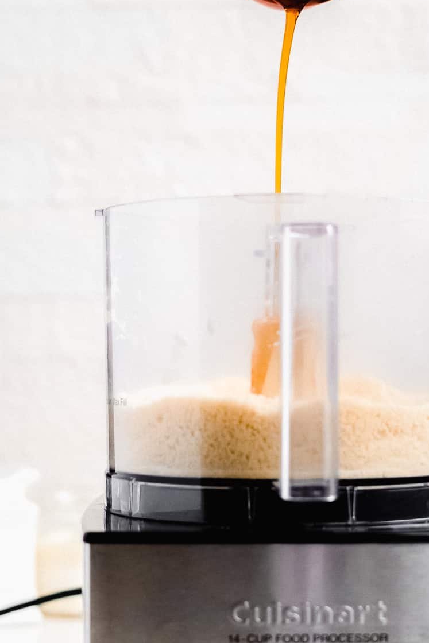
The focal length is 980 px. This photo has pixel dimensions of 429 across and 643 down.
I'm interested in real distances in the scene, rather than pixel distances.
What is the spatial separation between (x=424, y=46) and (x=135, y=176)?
1.06 feet

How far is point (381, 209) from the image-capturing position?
53cm

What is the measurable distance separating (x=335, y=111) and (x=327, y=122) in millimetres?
15

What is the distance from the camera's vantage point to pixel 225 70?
100 centimetres

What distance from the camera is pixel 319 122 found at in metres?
1.00

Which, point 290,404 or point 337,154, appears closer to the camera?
point 290,404

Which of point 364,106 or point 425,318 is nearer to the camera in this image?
point 425,318

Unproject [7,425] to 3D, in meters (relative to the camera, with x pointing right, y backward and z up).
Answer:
(-0.21, -1.01, -0.11)

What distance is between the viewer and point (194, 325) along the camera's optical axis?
538mm

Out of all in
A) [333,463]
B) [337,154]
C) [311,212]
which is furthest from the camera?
[337,154]

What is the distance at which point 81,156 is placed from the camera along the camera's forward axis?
1.01m

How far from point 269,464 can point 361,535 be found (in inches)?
2.5

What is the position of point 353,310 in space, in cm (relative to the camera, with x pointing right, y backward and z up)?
(8, -54, 1)

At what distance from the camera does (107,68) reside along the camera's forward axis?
1.01m

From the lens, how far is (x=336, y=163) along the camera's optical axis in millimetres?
997

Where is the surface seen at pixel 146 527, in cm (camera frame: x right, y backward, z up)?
(-3, -49, -10)

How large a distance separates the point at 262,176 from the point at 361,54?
0.53ft

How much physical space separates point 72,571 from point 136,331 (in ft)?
1.38

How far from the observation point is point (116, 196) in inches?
39.6

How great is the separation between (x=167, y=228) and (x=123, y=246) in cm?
4

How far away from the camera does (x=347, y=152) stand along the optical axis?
1.00 meters

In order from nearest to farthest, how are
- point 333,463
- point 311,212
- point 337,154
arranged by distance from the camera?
point 333,463
point 311,212
point 337,154
